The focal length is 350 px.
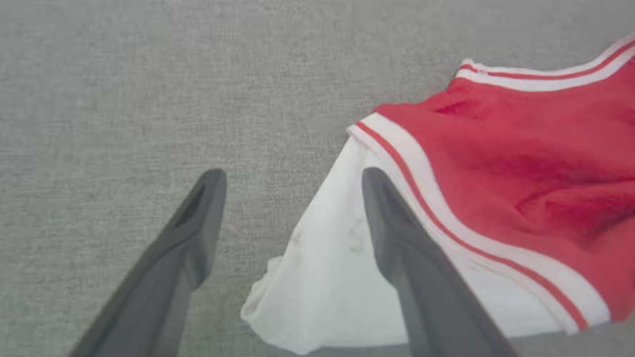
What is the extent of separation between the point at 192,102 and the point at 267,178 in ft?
0.20

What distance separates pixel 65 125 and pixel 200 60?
0.08 metres

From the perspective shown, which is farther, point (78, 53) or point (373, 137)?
point (78, 53)

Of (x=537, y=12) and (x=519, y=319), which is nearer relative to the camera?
(x=519, y=319)

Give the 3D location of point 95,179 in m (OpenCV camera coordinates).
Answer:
(-0.105, 0.001, 0.162)

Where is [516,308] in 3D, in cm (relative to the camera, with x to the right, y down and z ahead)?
(7.3, 4.8, 13.2)

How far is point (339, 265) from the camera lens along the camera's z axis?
0.499ft

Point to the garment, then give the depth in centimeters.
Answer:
(530,158), 16.5 centimeters

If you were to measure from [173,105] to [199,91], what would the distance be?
1.6 cm

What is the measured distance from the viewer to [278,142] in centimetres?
17.9

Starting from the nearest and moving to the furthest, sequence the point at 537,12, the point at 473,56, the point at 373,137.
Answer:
the point at 373,137, the point at 473,56, the point at 537,12

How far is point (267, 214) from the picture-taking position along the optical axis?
0.17m

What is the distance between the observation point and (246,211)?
16.4cm

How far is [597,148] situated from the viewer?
170 mm

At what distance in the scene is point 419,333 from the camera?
2.72 inches

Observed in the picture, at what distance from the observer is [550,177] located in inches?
6.67

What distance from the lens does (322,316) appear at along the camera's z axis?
147mm

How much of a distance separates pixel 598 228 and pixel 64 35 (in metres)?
0.30
